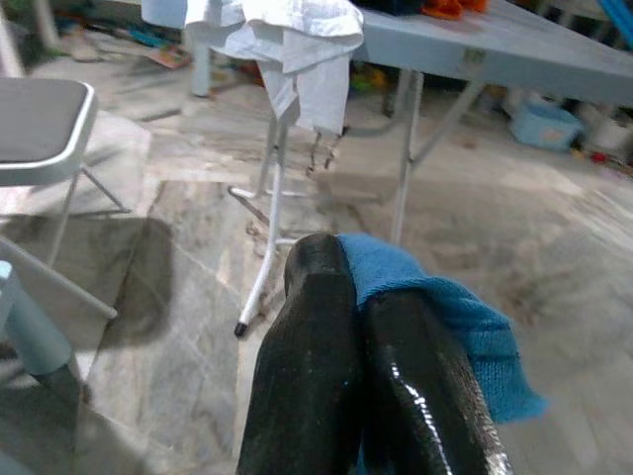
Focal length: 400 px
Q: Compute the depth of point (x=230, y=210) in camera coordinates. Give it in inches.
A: Around 50.9 inches
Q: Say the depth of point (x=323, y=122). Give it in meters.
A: Around 0.500 meters
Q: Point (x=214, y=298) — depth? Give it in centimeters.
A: Around 101.5 centimeters
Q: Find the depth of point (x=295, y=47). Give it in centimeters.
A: Around 44.3 centimeters
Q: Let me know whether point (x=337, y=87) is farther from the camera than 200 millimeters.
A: Yes
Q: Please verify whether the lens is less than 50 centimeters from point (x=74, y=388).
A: No
